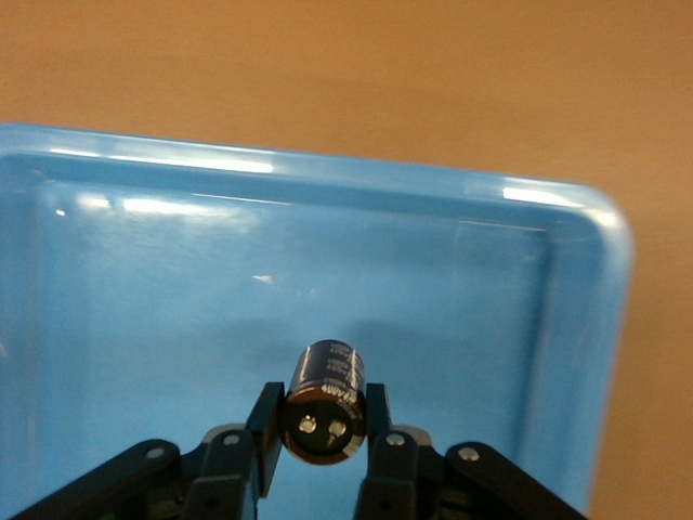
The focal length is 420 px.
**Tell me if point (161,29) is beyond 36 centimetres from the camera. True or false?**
False.

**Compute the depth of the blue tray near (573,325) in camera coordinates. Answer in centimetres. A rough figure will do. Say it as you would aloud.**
Twenty-two centimetres.

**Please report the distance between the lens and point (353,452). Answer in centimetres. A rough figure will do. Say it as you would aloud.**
Fourteen centimetres.

